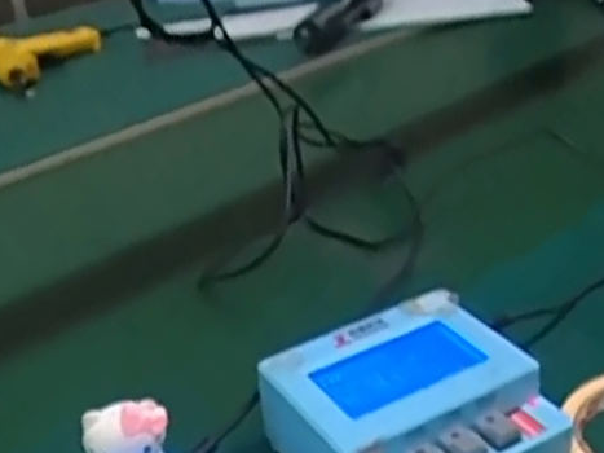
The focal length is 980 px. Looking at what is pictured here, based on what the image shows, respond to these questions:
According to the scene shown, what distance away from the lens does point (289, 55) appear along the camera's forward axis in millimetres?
1039

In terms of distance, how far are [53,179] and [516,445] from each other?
0.44m

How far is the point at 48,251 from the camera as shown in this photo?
74.9 centimetres

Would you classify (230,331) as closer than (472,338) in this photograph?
No

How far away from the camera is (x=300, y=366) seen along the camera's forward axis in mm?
432

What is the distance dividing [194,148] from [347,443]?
317mm

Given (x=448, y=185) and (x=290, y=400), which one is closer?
(x=290, y=400)

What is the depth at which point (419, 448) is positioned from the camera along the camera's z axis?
395mm

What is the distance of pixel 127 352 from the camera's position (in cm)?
62.0

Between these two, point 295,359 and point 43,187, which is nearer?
point 295,359

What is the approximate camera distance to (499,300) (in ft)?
2.20

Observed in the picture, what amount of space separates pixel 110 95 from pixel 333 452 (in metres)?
0.78

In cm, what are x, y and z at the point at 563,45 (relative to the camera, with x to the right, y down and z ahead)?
(32.6, -22.5, 121.5)

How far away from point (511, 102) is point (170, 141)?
0.69 m

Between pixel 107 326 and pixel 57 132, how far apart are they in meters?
0.54

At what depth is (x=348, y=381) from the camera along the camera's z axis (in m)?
0.42

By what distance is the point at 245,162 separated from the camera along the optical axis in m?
0.63

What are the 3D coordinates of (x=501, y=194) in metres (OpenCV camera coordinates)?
(0.141, -0.022, 0.692)

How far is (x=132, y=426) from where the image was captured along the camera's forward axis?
36.9 centimetres

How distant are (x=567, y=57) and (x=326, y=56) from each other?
367 mm

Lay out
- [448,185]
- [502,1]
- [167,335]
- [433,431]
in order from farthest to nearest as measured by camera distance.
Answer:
[502,1]
[448,185]
[167,335]
[433,431]

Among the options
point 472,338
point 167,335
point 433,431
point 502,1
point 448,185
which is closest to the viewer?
point 433,431

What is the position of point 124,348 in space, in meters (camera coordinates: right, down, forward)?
(-0.111, 0.077, 0.620)
